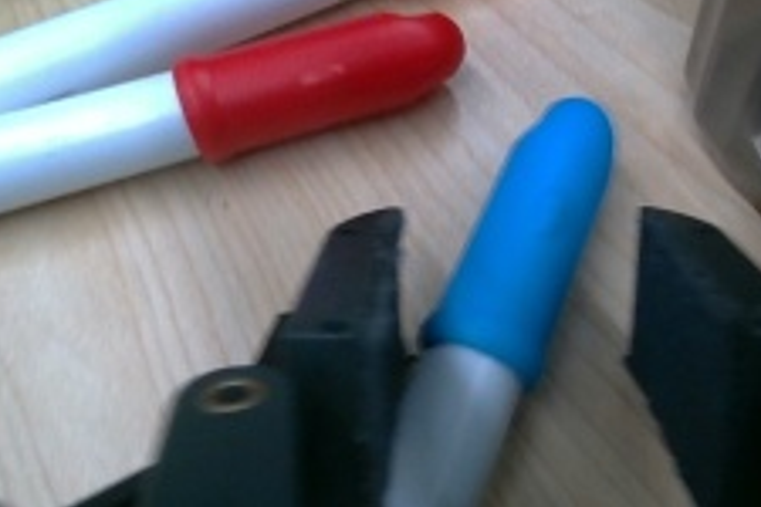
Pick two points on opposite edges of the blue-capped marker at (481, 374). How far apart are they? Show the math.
Real size ≈ 1.4 cm
Opposite edges: (428, 351), (521, 391)
Size in the image = √((521 − 428)² + (391 − 351)²) = 101 px
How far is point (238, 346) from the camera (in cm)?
11.0
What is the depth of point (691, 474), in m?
0.07
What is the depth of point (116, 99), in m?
0.11
